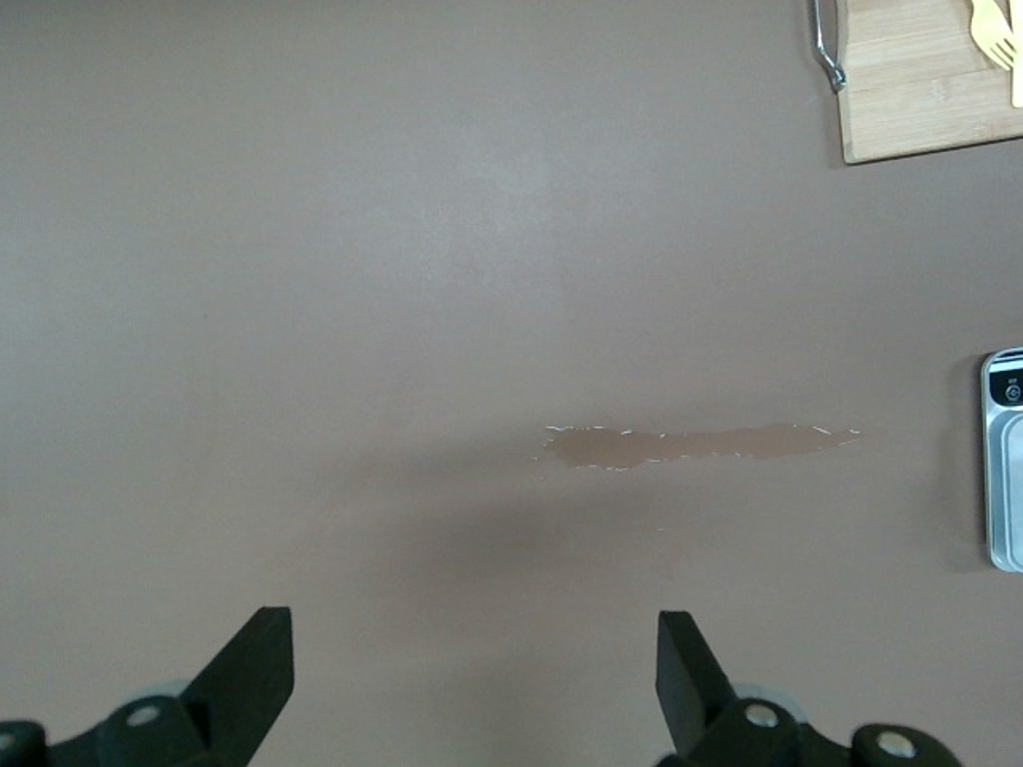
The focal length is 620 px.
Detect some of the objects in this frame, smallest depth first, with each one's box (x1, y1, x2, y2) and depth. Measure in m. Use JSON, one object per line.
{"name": "wooden tray", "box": [836, 0, 1023, 163], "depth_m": 0.502}
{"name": "brown liquid spill", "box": [545, 423, 860, 470], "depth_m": 0.559}

